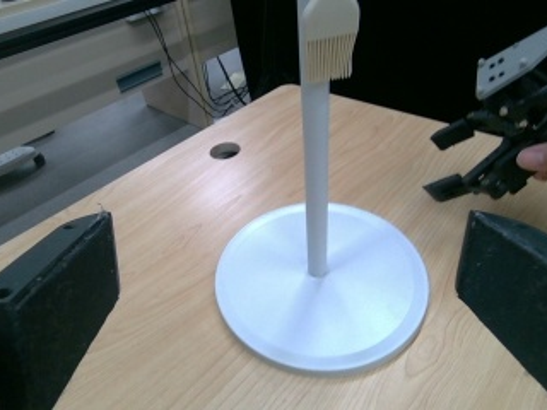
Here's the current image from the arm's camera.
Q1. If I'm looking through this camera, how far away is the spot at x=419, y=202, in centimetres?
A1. 45.7

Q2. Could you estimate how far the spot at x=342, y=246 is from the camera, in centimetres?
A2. 40.1

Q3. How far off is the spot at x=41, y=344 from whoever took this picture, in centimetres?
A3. 6.2

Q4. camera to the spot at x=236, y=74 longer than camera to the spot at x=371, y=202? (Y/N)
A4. Y.

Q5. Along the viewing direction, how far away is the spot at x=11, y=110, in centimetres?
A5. 120.8

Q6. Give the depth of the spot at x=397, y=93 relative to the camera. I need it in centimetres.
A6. 133.7

